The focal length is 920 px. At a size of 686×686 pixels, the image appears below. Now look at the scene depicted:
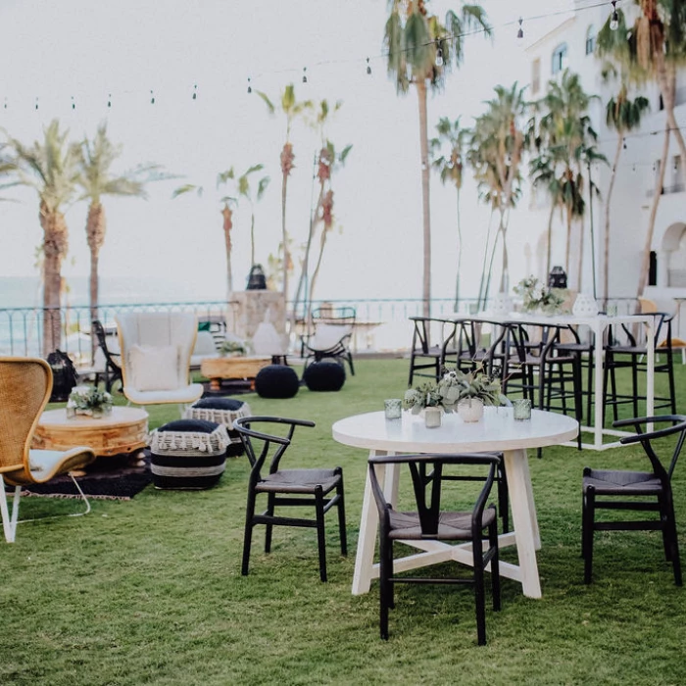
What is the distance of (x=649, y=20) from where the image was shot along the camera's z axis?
1664 cm

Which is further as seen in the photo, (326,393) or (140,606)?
(326,393)

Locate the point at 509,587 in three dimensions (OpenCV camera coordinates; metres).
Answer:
(0.73, 1.08, 4.08)

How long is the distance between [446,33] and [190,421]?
42.8 ft

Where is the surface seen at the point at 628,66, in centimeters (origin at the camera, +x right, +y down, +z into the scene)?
(537, -520, 1734)

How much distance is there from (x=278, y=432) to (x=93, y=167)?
42.9 feet

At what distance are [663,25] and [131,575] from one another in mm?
15651

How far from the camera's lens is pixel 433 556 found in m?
4.25

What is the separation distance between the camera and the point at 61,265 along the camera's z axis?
63.2 feet

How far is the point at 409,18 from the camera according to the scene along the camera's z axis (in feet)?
54.3

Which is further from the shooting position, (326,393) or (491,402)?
(326,393)

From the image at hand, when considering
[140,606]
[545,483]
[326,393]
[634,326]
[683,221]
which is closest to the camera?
[140,606]

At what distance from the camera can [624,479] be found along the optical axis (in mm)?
4277

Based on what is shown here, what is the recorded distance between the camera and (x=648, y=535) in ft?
15.9

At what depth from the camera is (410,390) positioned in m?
4.18

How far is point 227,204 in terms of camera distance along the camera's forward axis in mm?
34375

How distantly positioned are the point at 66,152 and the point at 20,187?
4.43ft

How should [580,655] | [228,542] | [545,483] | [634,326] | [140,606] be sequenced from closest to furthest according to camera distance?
[580,655]
[140,606]
[228,542]
[545,483]
[634,326]

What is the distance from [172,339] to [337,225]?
34815mm

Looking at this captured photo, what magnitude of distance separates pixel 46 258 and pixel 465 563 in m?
16.0

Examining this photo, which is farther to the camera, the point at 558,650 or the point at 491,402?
the point at 491,402

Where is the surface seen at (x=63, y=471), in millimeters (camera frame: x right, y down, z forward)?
(-1601, 737, 5281)

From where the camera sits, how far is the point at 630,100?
21.9 metres
